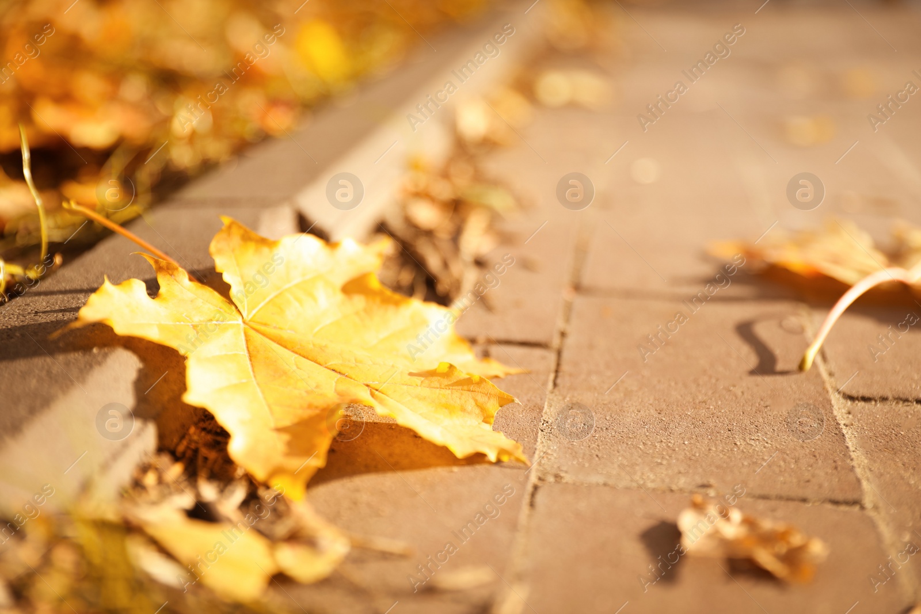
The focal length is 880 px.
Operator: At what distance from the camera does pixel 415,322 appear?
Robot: about 288 millimeters
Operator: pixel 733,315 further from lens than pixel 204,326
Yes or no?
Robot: yes
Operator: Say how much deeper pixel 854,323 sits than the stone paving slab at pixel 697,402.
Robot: about 50 millimeters
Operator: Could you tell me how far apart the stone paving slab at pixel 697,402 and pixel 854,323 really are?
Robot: about 96 millimeters
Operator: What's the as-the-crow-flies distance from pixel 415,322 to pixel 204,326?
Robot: about 67 millimeters
